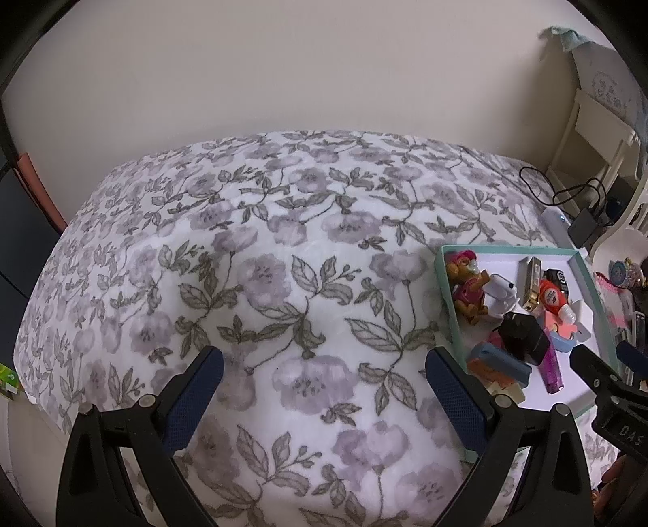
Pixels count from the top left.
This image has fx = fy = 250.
> Estimate the camera's range to the surface at [179, 150]. Round it.
0.50 metres
> What's the distance from my viewpoint to the surface at [469, 462]? Round it.
0.16 metres
> Between the surface at [444, 233] and the surface at [407, 356], how far is it? Round it.
0.17 metres
